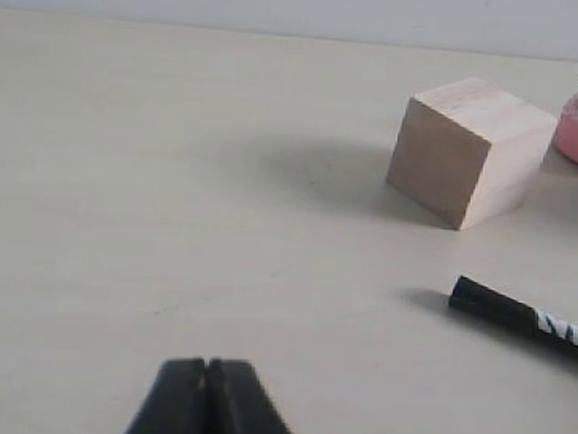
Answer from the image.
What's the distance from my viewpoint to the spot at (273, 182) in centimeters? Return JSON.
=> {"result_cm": 47.5}
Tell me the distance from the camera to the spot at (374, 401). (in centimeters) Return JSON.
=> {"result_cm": 34.5}
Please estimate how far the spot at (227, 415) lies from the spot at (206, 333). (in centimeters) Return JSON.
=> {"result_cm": 27.3}
